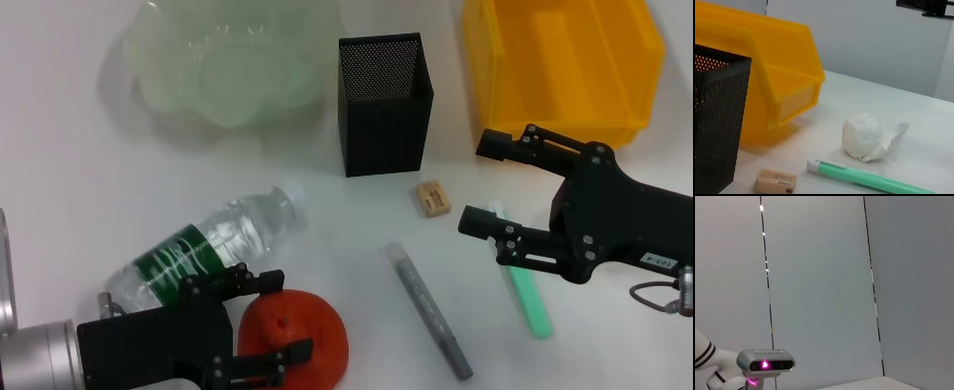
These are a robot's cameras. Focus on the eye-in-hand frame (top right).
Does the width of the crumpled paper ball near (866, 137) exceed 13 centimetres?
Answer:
nope
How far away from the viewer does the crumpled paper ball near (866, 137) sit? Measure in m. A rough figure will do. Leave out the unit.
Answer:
0.42
